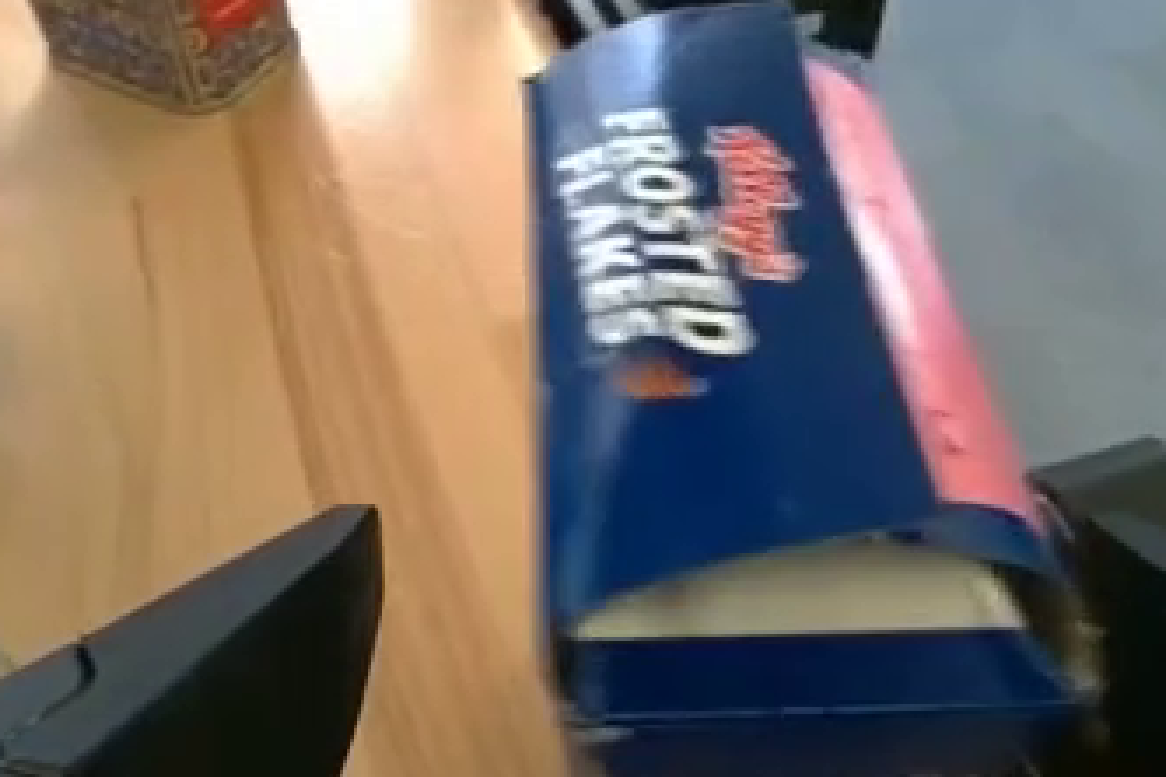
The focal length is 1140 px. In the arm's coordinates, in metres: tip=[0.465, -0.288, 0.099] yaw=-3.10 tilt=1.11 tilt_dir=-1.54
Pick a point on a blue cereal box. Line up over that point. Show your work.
Blue cereal box: at (810, 684)
Where the gripper would land: (720, 559)
Error right in the picture ≈ 0.003 m
Error up in the picture ≈ -0.026 m
Picture right, in the arm's axes = (cos(yaw), sin(yaw)) = (cos(-3.10), sin(-3.10)) = (-0.999, -0.042)
Picture up, in the arm's axes = (-sin(yaw), cos(yaw)) = (0.042, -0.999)
Move = error right * picture right + error up * picture up = 0.003 * (-0.999, -0.042) + (-0.026) * (0.042, -0.999) = (-0.004, 0.026) m
Target = tip + move = (0.465, -0.288) + (-0.004, 0.026) = (0.461, -0.262) m
Distance to move = sqrt((-0.004)^2 + 0.026^2) = 0.026 m
Lined up before moving (within 0.02 m)? 0.026 >= 0.02, so no
